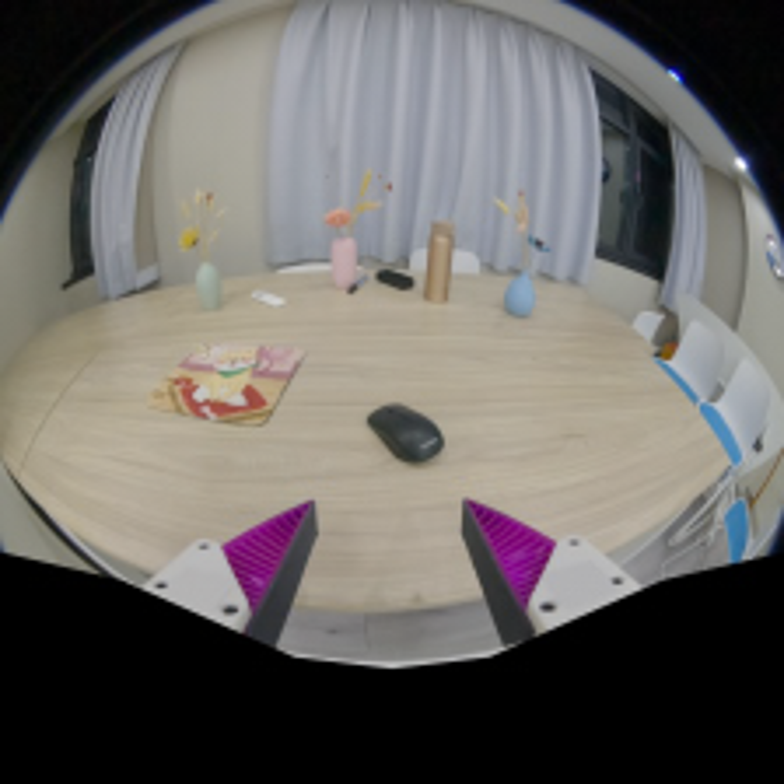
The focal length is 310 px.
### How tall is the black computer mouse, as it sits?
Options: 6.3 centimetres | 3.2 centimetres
3.2 centimetres

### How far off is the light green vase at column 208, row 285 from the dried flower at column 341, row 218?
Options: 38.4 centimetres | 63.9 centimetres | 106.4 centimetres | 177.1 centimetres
38.4 centimetres

